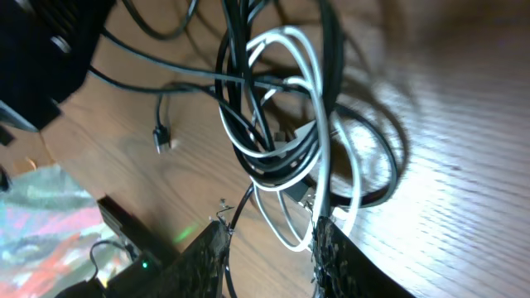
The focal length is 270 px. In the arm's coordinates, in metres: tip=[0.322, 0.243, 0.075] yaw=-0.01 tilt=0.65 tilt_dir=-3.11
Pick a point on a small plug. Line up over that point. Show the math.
Small plug: at (161, 132)
Going straight down, the gripper lands at: (352, 157)
Error right in the picture ≈ -0.191 m
Error up in the picture ≈ -0.032 m, ignoring height (the point only appears above the landing spot because of the viewpoint)
Picture right, in the arm's axes = (cos(yaw), sin(yaw)) = (cos(-0.01), sin(-0.01)) = (1.000, -0.010)
Picture up, in the arm's axes = (-sin(yaw), cos(yaw)) = (0.010, 1.000)
Move = error right · picture right + error up · picture up = -0.191 · (1.000, -0.010) + (-0.032) · (0.010, 1.000) = (-0.191, -0.030) m
New position = tip + move = (0.322, 0.243) + (-0.191, -0.030) = (0.131, 0.213) m
Length of the move = √((-0.191)² + (-0.030)²) = 0.193 m
Already lined up (within 0.02 m)? 0.193 ≥ 0.02, so no
